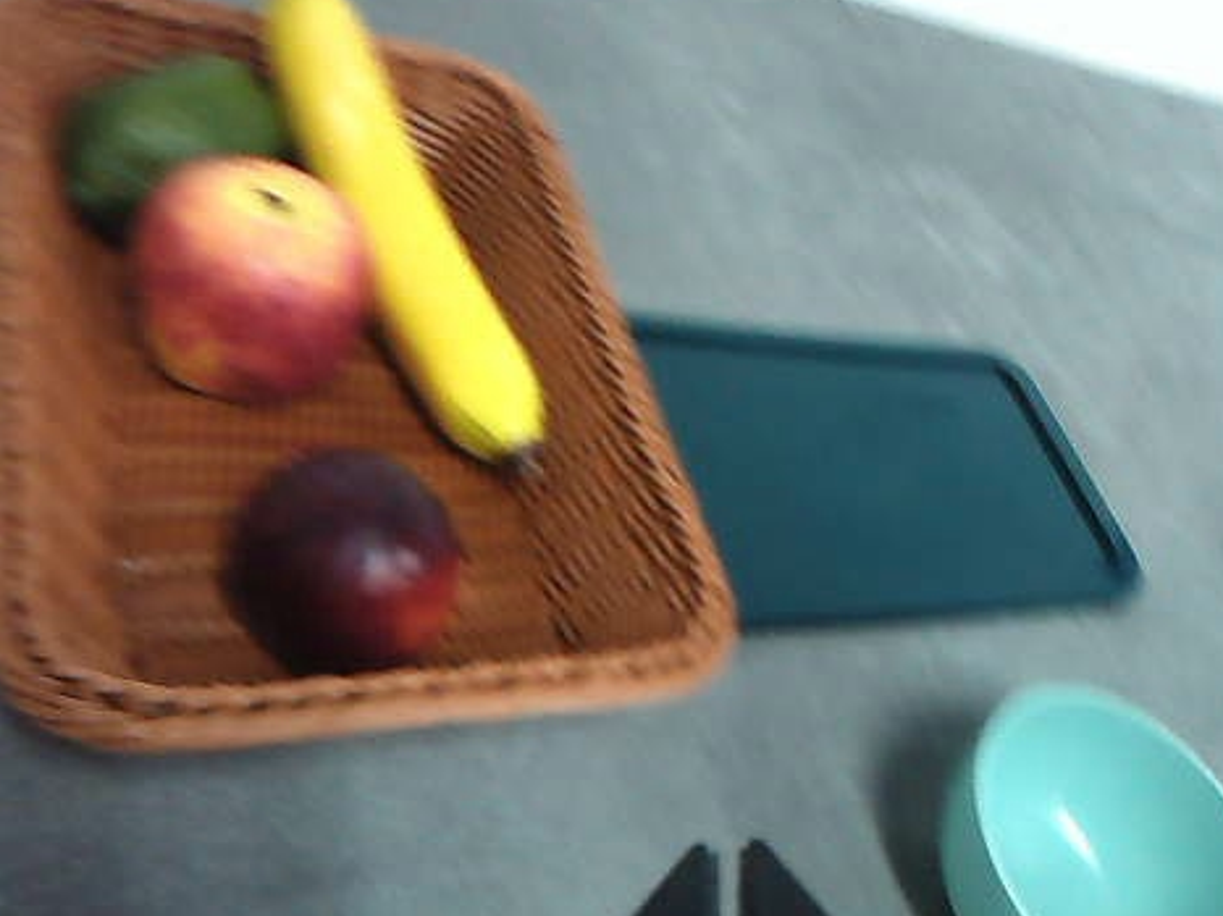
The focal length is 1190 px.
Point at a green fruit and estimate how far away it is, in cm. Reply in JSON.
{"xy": [164, 124], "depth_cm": 38.1}
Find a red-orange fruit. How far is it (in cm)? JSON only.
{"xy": [248, 276], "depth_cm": 35.0}
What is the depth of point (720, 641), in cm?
36.0
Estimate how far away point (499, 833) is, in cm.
36.1
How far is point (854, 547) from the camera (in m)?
0.50
